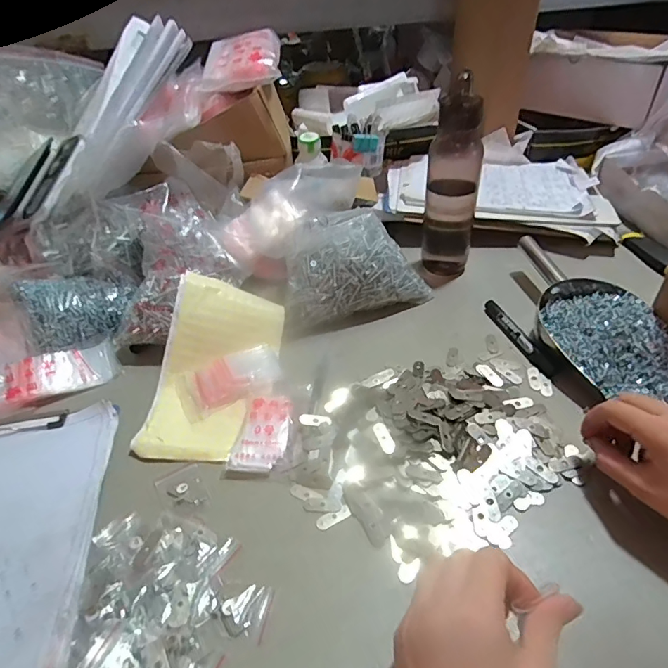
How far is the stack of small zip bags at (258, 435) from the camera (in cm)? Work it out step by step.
Edge pixels: (281, 396), (249, 473)
Actual size ≈ 8.3 cm
Size in pixels = √((281 − 249)² + (473 − 396)²) = 83 px
Focal length ≈ 470 px
Distance = focal length × actual size ÷ size in pixels = 470 × 8.3 ÷ 83 = 47.0 cm
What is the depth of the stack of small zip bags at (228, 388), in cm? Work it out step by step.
Edge pixels: (180, 400), (279, 360)
Actual size ≈ 11.9 cm
Size in pixels = √((279 − 180)² + (400 − 360)²) = 107 px
Distance = focal length × actual size ÷ size in pixels = 470 × 11.9 ÷ 107 = 52.3 cm
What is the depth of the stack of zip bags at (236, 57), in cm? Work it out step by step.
Edge pixels: (202, 74), (280, 52)
Actual size ≈ 12.3 cm
Size in pixels = √((280 − 202)² + (74 − 52)²) = 81 px
Distance = focal length × actual size ÷ size in pixels = 470 × 12.3 ÷ 81 = 71.4 cm
